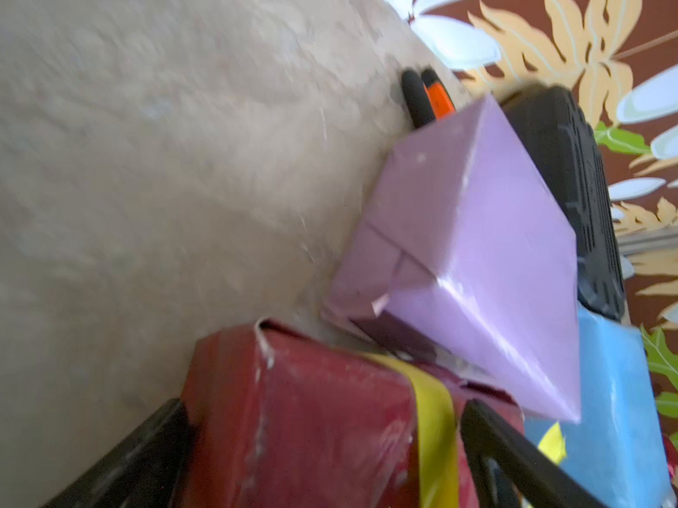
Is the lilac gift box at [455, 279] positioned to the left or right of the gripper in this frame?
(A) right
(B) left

A

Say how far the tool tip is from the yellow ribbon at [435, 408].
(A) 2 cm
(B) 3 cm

B

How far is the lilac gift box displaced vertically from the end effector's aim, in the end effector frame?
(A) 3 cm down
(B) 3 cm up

B

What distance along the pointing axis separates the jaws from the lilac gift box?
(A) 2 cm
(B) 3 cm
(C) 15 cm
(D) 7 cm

B

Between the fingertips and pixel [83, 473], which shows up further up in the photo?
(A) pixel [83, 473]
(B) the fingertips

B

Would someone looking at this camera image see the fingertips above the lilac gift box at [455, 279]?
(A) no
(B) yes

A

